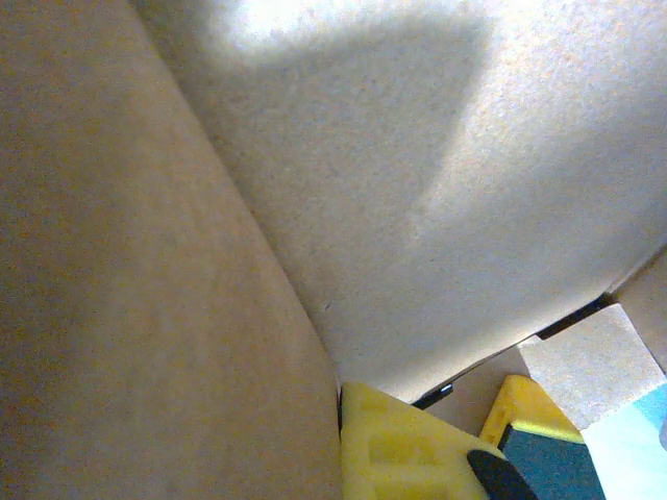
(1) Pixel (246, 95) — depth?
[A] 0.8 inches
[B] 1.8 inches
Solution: B
